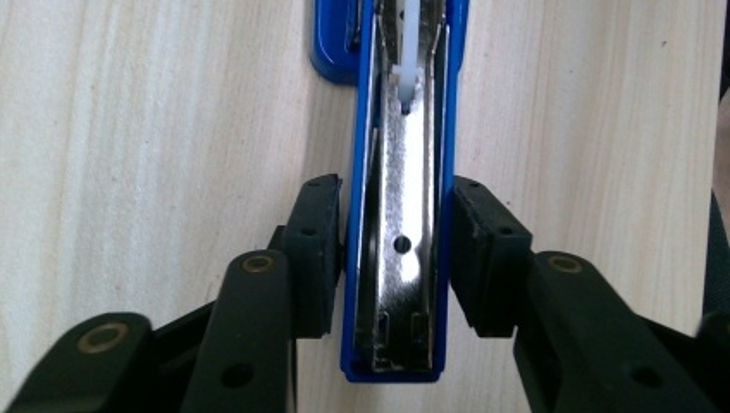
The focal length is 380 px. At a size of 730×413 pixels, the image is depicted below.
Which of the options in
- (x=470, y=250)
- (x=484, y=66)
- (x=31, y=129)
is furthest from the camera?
(x=484, y=66)

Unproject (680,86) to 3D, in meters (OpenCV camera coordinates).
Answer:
(0.124, -0.047, 0.146)

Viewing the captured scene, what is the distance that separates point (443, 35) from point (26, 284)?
5.27 inches

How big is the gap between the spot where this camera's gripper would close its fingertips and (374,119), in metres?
0.034

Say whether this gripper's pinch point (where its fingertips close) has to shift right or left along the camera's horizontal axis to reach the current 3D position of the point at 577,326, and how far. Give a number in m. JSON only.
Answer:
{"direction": "right", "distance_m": 0.022}

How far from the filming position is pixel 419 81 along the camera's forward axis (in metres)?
0.085

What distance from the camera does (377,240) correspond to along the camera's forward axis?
8.3cm

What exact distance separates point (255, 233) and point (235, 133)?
0.032 m

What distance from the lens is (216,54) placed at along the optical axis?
4.63 inches

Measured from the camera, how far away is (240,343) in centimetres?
5.2

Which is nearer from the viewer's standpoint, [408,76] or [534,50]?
[408,76]

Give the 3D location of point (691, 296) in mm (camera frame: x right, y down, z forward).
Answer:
(125, 35, 142)

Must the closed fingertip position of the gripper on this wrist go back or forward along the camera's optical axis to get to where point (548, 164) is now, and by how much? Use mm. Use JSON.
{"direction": "forward", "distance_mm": 23}

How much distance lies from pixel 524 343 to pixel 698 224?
0.407 ft

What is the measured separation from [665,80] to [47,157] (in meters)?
0.217

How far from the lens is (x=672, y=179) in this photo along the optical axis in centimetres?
14.3

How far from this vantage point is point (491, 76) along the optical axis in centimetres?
13.3

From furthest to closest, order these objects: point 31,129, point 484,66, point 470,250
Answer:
1. point 484,66
2. point 31,129
3. point 470,250

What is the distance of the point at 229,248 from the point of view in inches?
4.58

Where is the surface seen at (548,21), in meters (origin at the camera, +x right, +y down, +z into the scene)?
(0.068, -0.069, 0.137)

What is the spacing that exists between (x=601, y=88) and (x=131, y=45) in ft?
0.535

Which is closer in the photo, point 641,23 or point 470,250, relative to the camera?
point 470,250

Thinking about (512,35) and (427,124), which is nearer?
(427,124)

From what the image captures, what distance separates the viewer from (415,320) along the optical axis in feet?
0.270

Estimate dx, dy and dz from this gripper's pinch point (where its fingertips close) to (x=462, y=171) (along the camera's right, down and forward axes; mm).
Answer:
(24, -14, 18)

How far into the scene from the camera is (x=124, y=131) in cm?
11.3

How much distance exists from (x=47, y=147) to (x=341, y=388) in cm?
11.5
